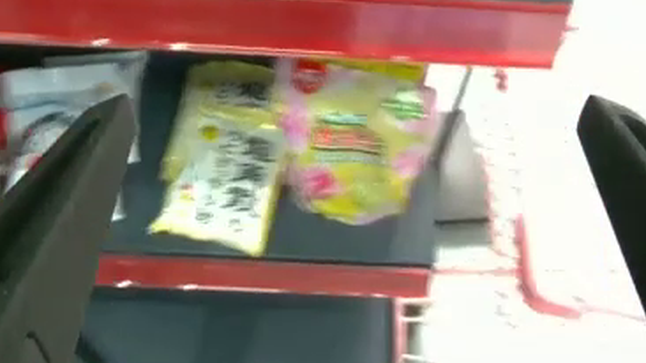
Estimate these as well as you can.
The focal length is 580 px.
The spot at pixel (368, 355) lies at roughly 103 cm from the camera.
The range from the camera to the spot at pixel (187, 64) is 80 cm.
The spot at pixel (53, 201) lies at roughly 9 cm from the camera.
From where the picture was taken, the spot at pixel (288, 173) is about 70 cm away.
